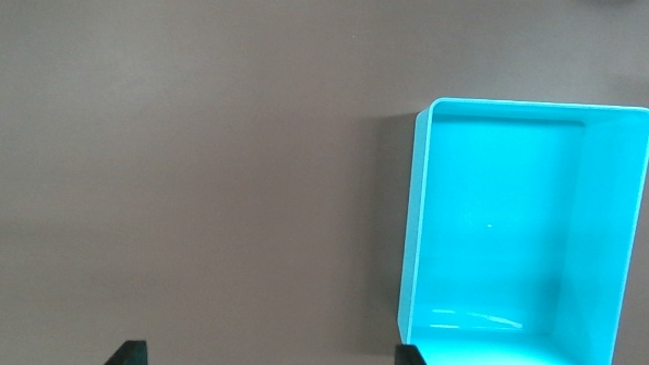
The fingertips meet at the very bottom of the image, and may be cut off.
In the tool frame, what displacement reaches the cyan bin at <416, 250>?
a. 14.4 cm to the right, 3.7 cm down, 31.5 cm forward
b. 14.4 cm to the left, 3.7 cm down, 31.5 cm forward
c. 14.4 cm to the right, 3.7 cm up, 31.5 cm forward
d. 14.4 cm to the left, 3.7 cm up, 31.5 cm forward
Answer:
a
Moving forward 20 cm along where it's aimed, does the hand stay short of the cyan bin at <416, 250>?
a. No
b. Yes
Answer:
b
